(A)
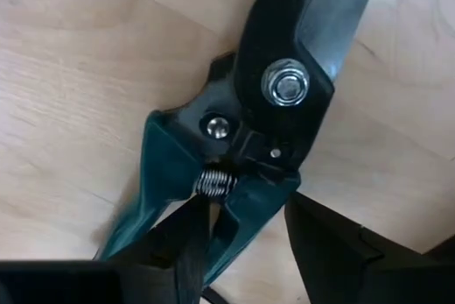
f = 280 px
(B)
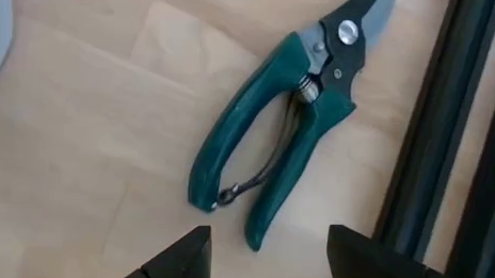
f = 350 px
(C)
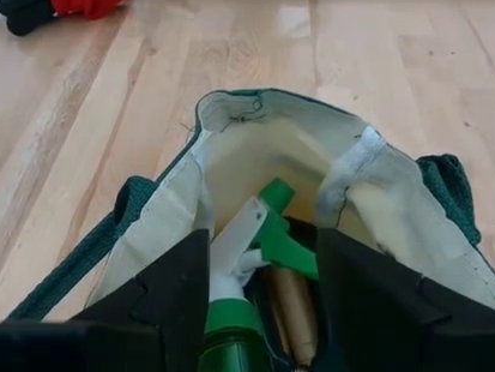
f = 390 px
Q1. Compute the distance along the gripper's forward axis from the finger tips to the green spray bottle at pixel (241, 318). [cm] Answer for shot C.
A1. The along-axis distance from the fingertips to the green spray bottle at pixel (241, 318) works out to 3.9 cm.

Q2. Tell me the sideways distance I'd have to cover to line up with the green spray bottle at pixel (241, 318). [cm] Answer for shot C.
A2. The lateral shift required before the jaws line up with the green spray bottle at pixel (241, 318) is 0.3 cm left.

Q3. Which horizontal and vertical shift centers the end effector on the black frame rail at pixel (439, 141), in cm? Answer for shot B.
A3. Pointing the fingers straight at the black frame rail at pixel (439, 141) calls for a shift of 10.3 cm right and 0.9 cm up.

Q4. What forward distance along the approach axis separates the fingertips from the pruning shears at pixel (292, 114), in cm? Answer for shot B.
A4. The approach-axis offset between the TCP and the pruning shears at pixel (292, 114) is 8.5 cm.

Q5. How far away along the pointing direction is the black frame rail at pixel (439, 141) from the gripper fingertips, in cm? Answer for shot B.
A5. Ignoring sideways offset, the black frame rail at pixel (439, 141) is ahead of the fingertips along the tool axis by 9.0 cm.

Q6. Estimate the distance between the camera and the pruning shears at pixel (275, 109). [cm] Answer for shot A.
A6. Judging by eye, the pruning shears at pixel (275, 109) are 7.8 cm from the camera.

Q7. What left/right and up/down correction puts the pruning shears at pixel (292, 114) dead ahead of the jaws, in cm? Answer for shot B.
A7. To aim the arm at the pruning shears at pixel (292, 114), jog it 2.0 cm right and 2.4 cm up.

